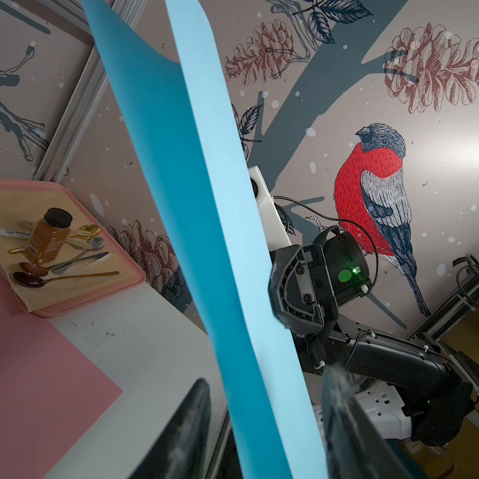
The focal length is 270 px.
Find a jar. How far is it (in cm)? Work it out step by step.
Position in the image: (51, 232)
Edges: (33, 262), (64, 210)
Apparent size = √((64 − 33)² + (262 − 210)²) = 61 px
Real size ≈ 11.4 cm
Depth = focal length × real size / apparent size = 270 × 11.4 / 61 = 50.5 cm
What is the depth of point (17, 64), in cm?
55.9
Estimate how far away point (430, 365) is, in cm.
33.8
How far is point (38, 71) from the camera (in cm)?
60.0
